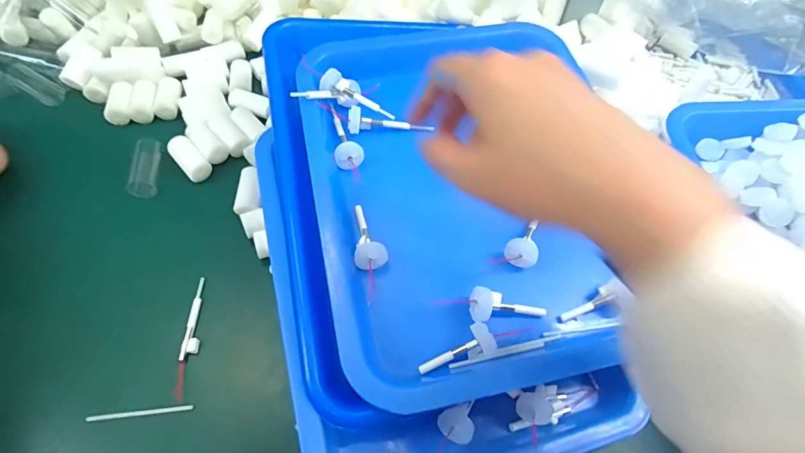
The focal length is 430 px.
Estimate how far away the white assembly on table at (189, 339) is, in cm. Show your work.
Endpoints: (205, 279), (174, 398)
Real size ≈ 8.3 cm
Size in pixels = sqrt((205 - 174)^2 + (398 - 279)^2) = 123 px
Depth = focal length * real size / size in pixels = 430 * 8.3 / 123 = 29.0 cm
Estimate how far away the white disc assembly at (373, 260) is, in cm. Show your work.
Endpoints: (356, 205), (369, 303)
Real size ≈ 6.5 cm
Size in pixels = sqrt((369 - 356)^2 + (303 - 205)^2) = 99 px
Depth = focal length * real size / size in pixels = 430 * 6.5 / 99 = 28.2 cm
